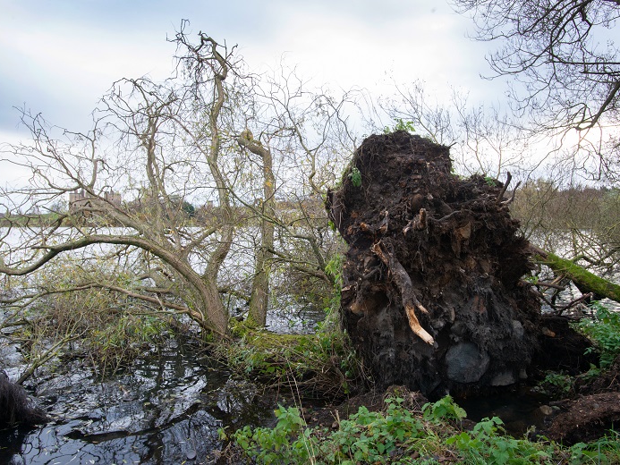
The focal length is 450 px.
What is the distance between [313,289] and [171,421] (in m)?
4.57

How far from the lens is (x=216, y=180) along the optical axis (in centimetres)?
835

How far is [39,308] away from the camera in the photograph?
798 cm

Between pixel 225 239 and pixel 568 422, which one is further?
pixel 225 239

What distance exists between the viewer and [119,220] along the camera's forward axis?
26.8 feet

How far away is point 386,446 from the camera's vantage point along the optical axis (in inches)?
129

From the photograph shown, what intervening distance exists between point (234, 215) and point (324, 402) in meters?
4.05

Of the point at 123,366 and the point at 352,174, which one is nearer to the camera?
the point at 352,174

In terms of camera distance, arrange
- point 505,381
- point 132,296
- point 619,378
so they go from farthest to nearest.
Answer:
point 132,296, point 505,381, point 619,378

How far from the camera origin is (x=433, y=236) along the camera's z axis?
5705 mm

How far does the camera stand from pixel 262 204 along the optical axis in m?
8.31

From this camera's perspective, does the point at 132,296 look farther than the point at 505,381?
Yes

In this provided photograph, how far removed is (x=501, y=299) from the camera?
6.20m

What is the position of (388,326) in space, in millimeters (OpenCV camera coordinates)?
(963, 1156, 5574)

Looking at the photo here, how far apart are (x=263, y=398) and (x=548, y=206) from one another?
31.1 ft

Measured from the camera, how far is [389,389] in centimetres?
498

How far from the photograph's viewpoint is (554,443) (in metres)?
3.48

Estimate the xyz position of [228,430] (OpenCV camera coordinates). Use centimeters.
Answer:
(-101, 246, 561)

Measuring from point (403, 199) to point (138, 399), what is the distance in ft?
15.7

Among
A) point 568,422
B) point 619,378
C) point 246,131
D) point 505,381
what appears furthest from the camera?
point 246,131

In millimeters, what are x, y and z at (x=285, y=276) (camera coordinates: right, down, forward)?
(-514, 937, 9592)

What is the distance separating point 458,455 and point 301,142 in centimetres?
682

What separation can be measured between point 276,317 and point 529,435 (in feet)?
23.0
